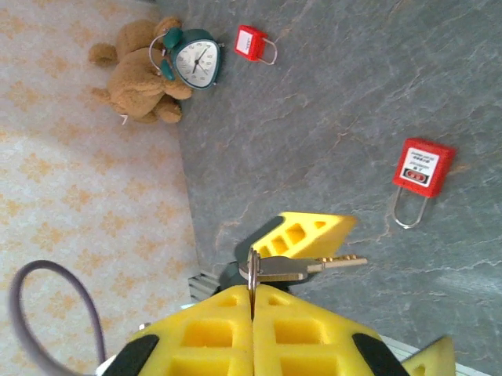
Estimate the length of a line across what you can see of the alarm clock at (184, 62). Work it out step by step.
True size ~ 7.7 cm
Edge pixels: (183, 81), (186, 31)
Size in the image = sqrt((186 - 183)**2 + (81 - 31)**2) = 50 px
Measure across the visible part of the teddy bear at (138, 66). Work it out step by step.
True size ~ 21.3 cm
Edge pixels: (134, 21), (145, 122)
Size in the image = sqrt((145 - 134)**2 + (122 - 21)**2) = 102 px
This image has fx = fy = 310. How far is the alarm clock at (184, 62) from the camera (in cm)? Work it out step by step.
Distance = focal length * true size / size in the image = 310 * 7.7 / 50 = 47.7 cm
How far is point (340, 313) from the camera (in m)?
0.404
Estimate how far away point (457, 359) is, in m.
0.294
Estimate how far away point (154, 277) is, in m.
0.735
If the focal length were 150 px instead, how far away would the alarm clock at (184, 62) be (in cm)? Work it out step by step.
Distance = focal length * true size / size in the image = 150 * 7.7 / 50 = 23.1 cm
